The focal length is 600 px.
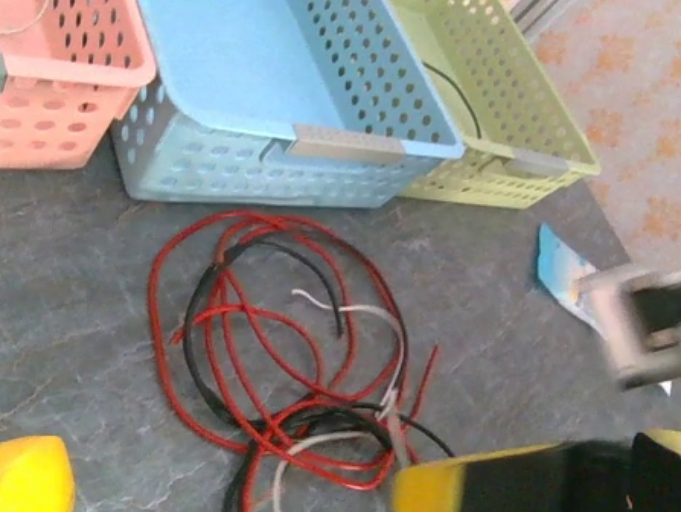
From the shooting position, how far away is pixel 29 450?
8.6cm

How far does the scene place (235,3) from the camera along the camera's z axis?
18.73 inches

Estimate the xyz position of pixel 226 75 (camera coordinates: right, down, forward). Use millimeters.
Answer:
(-81, -128, 421)

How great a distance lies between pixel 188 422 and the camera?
10.89 inches

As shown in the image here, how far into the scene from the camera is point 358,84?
46.0cm

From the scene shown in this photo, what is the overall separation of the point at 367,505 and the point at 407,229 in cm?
21.2

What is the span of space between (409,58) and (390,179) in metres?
0.095

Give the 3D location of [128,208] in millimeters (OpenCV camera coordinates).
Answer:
(-114, -26, 321)

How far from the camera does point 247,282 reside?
343mm

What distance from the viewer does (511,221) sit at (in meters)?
0.560

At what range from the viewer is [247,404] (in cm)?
30.3

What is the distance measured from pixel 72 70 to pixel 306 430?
201mm

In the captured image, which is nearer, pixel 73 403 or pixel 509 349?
pixel 73 403

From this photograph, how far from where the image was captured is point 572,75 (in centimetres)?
80.3

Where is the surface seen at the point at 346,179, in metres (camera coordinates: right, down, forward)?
(0.004, -0.048, 0.375)

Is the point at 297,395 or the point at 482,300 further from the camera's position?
the point at 482,300

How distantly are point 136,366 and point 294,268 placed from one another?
120 mm

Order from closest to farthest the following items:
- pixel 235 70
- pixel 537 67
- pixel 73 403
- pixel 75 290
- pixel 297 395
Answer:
pixel 73 403 → pixel 75 290 → pixel 297 395 → pixel 235 70 → pixel 537 67

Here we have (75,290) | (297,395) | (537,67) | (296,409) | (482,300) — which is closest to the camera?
(75,290)

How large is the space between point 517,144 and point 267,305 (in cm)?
36.0

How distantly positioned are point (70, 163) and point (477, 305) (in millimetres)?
302

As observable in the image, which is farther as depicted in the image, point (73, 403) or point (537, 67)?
point (537, 67)

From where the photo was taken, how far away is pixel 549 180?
530 millimetres
